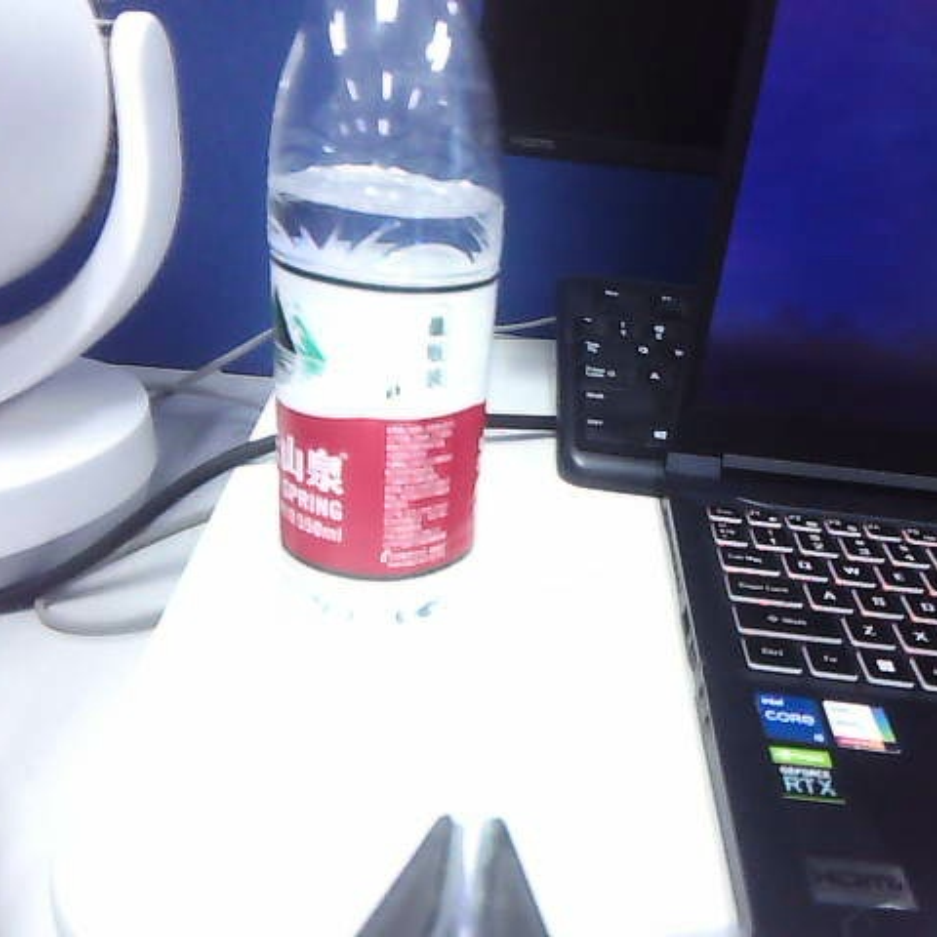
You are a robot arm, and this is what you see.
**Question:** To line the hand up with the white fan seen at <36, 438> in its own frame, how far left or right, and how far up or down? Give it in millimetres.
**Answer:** left: 224, down: 99

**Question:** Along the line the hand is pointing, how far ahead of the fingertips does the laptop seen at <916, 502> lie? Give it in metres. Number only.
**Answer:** 0.281

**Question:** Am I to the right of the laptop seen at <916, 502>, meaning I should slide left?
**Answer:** No

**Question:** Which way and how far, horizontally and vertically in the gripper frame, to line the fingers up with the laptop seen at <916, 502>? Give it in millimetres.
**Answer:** right: 169, down: 128

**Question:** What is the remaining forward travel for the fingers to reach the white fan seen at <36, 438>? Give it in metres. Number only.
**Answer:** 0.285

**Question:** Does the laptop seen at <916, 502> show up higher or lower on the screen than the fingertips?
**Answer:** Higher

